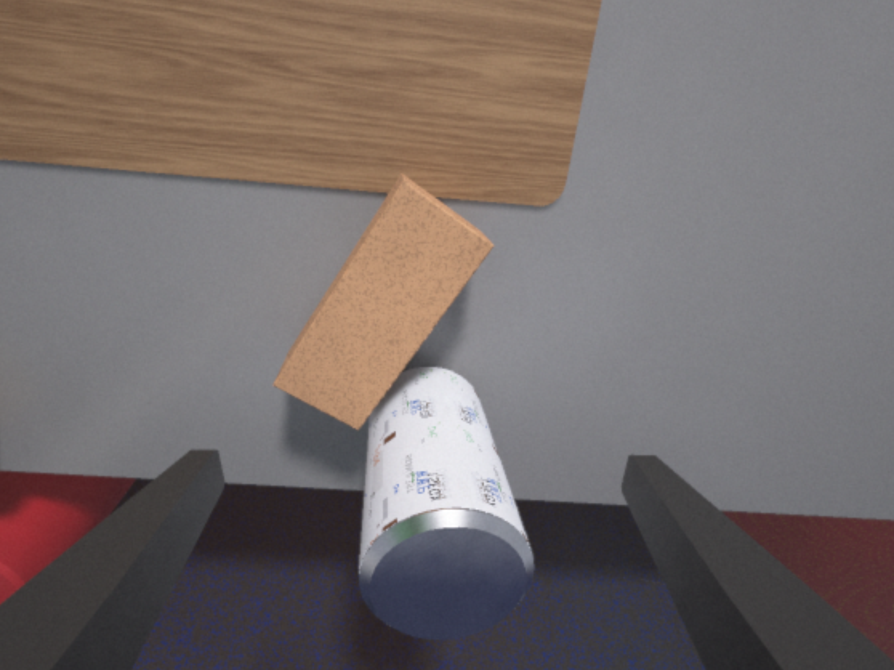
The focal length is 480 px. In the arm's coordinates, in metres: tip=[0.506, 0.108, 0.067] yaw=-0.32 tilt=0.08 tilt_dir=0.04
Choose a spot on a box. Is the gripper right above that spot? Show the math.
Box: at (382, 303)
Spot straight below the gripper: (406, 302)
Gap right in the image ≈ -0.010 m
Gap up in the image ≈ 0.000 m
Image right, in the arm's axes = (cos(yaw), sin(yaw)) = (cos(-0.32), sin(-0.32)) = (0.949, -0.315)
Image up, in the arm's axes = (-sin(yaw), cos(yaw)) = (0.315, 0.949)
Move = gap right × image right + gap up × image up = -0.010 × (0.949, -0.315) + 0.000 × (0.315, 0.949) = (-0.009, 0.003) m
Goal = tip + move = (0.506, 0.108) + (-0.009, 0.003) = (0.497, 0.111) m
Length of the move = √((-0.009)² + 0.003²) = 0.009 m
Lined up (within 0.02 m)? 0.009 < 0.02, so yes
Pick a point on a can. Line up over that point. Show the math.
Can: at (438, 513)
Spot straight below the gripper: (406, 302)
Gap right in the image ≈ 0.009 m
Gap up in the image ≈ -0.052 m
Image right, in the arm's axes = (cos(yaw), sin(yaw)) = (cos(-0.32), sin(-0.32)) = (0.949, -0.315)
Image up, in the arm's axes = (-sin(yaw), cos(yaw)) = (0.315, 0.949)
Move = gap right × image right + gap up × image up = 0.009 × (0.949, -0.315) + (-0.052) × (0.315, 0.949) = (-0.008, -0.052) m
Goal = tip + move = (0.506, 0.108) + (-0.008, -0.052) = (0.498, 0.056) m
Length of the move = √((-0.008)² + (-0.052)²) = 0.053 m
Lined up already (within 0.02 m)? 0.053 ≥ 0.02, so no
